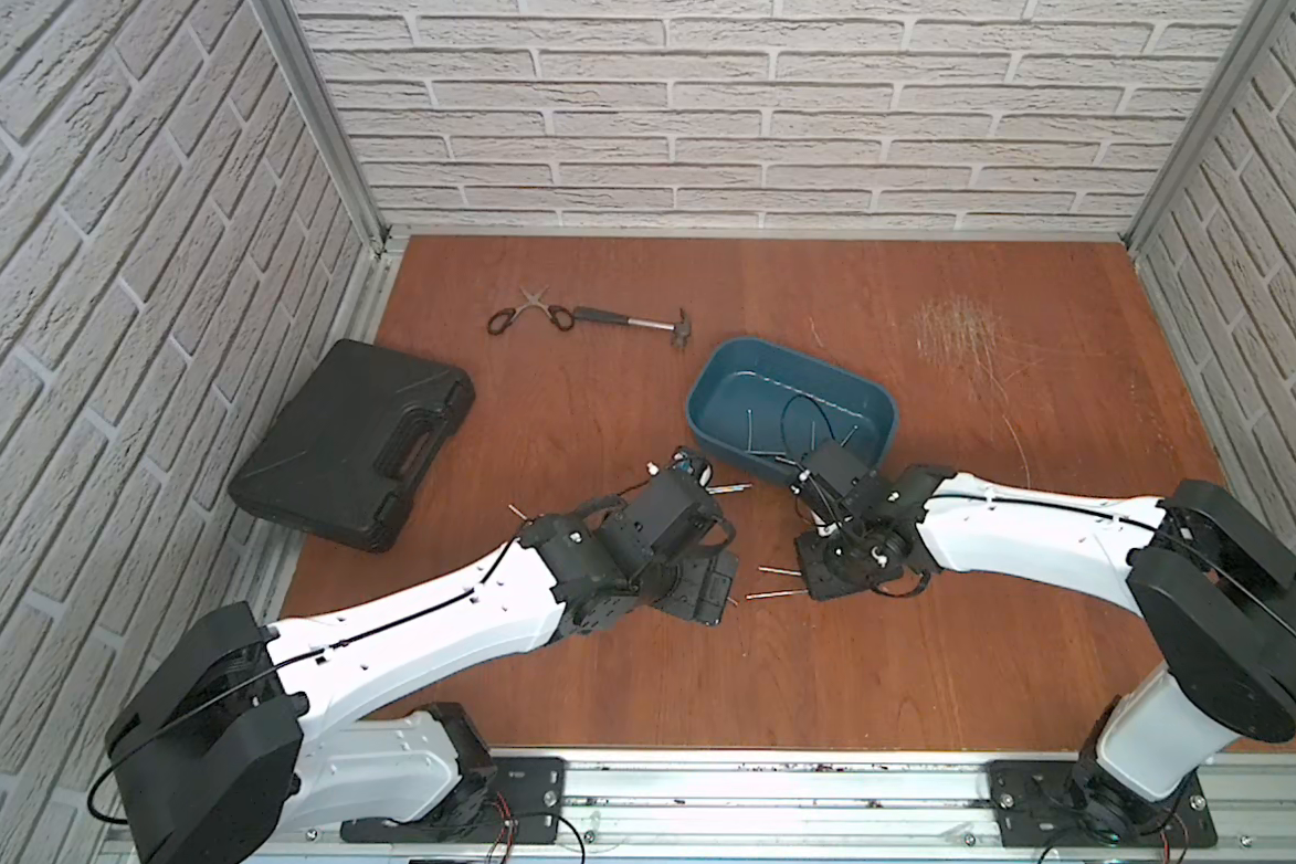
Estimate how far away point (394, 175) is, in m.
1.187
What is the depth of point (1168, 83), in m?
1.063
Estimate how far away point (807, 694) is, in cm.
82.1
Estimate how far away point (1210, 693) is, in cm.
47.7
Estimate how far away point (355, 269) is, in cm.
123.6
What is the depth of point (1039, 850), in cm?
72.8
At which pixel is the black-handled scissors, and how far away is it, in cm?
(499, 320), 112.2 cm
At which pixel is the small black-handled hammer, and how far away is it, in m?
(681, 330), 1.100 m
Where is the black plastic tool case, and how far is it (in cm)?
(341, 465), 91.5 cm
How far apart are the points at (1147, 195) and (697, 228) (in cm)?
68.2
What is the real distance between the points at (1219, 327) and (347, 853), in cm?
117.3
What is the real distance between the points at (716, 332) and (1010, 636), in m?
0.518
